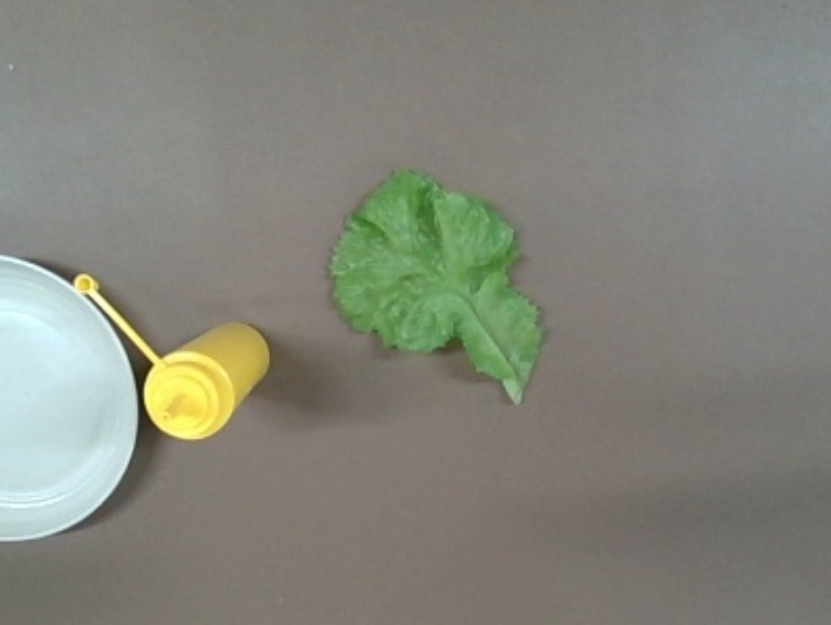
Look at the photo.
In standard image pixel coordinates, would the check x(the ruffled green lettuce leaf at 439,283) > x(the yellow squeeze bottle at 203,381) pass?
Yes

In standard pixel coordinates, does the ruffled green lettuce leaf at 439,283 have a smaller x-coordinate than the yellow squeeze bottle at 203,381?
No

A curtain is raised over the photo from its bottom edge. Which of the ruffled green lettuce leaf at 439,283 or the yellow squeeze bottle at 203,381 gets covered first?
The yellow squeeze bottle

